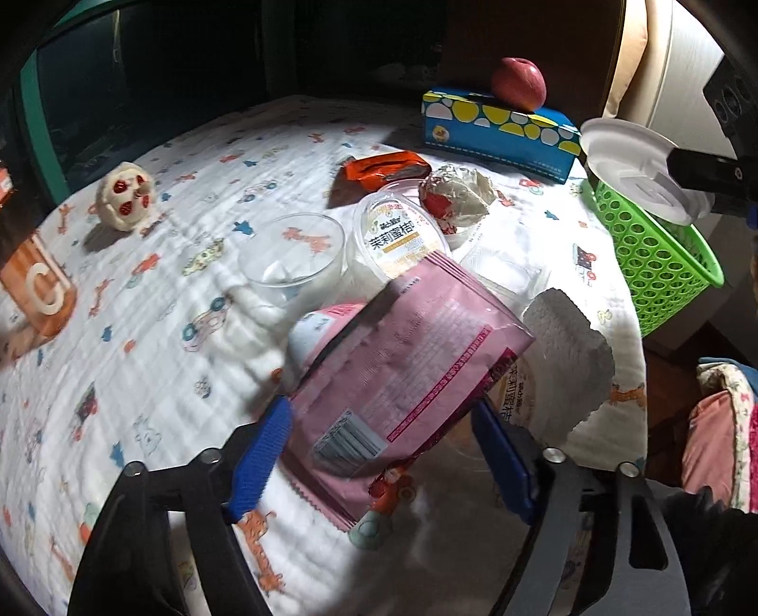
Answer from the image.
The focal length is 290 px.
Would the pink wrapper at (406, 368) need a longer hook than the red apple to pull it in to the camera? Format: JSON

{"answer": "no"}

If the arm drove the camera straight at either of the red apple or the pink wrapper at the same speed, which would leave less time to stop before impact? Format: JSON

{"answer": "the pink wrapper"}

